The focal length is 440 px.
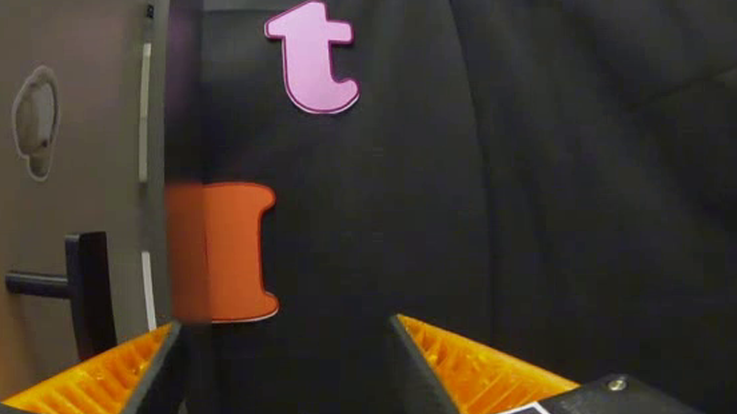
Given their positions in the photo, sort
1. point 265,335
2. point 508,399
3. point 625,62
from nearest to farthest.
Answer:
1. point 508,399
2. point 625,62
3. point 265,335

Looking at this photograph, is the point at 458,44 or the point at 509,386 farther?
the point at 458,44

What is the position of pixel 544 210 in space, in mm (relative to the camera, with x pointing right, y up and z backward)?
(341, -21, -784)

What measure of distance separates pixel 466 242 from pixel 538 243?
0.489ft

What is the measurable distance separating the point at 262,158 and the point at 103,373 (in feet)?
2.33

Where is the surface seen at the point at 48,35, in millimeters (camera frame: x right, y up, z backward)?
(-144, 84, -139)

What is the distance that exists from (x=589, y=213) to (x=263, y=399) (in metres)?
0.72

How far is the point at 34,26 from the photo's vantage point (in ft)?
0.40

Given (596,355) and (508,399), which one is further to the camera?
(596,355)

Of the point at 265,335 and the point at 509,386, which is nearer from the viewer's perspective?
the point at 509,386

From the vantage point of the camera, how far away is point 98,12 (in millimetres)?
199

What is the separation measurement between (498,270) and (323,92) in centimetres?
55.3

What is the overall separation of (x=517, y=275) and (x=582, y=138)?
1.071 feet

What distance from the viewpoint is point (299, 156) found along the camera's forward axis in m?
0.81

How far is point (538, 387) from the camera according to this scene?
0.348 feet

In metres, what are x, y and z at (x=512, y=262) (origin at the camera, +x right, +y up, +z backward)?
(0.295, -0.137, -0.843)

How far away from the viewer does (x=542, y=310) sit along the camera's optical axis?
0.78 m

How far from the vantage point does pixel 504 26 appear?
835mm

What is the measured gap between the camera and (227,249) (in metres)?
0.76

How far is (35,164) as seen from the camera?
0.461 ft

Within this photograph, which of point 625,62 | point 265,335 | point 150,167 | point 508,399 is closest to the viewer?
point 508,399

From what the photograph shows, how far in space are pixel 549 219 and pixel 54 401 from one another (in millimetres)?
810

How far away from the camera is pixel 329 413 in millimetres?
793
